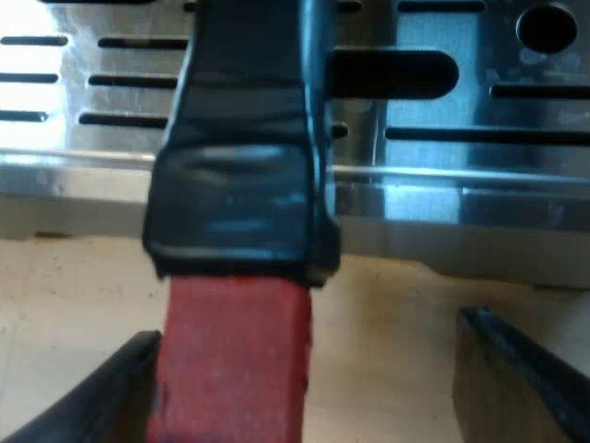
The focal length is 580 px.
Prompt: Give me the range from the camera to the spot at (2,207). Give it in cm. Number only.
Response: 22.6

Prompt: I want to know how far the spot at (254,329) is from the camera. Give it in cm. Number only.
Response: 8.2

Prompt: Distance of the spot at (524,263) from the lens? Give it in cm. Number only.
Response: 19.8

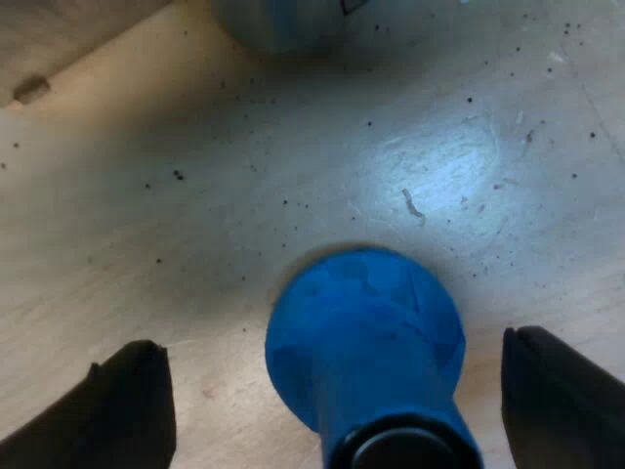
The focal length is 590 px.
Prompt: Give me the range from the camera to the spot at (286,78). Give it in cm. Number only.
Response: 14.4

Prompt: I want to know how far the spot at (130,48) is from the camera. Give it in cm. Number only.
Response: 14.1

Prompt: Distance of the spot at (145,71) from the lens? Give it in cm. Number only.
Response: 14.3

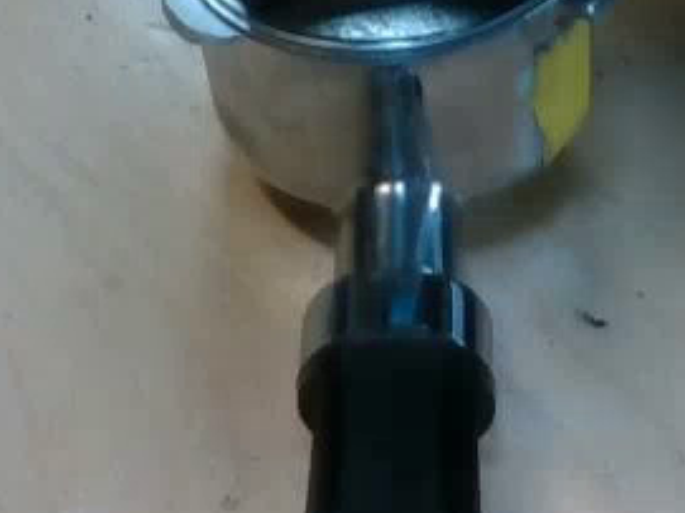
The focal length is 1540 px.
Prompt: Give me the range from the camera to the spot at (355,400). Give it in cm. Number only.
Response: 18.9

Prompt: I want to know how far the spot at (31,34) is from the camera. Give it in cm. Number only.
Response: 26.1

Prompt: Distance of the spot at (132,97) from the lens? Give it in cm. Number only.
Response: 25.3

